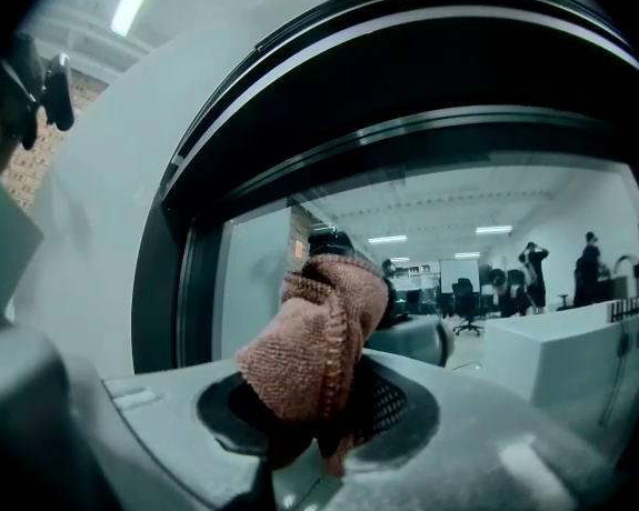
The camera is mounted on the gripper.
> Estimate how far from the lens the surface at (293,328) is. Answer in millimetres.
66 mm
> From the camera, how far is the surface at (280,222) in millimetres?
659 mm
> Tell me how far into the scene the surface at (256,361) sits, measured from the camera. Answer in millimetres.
59 mm
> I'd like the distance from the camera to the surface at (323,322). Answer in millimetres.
68 mm
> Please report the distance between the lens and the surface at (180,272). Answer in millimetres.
318 mm
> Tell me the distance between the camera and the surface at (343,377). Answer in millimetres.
62 mm
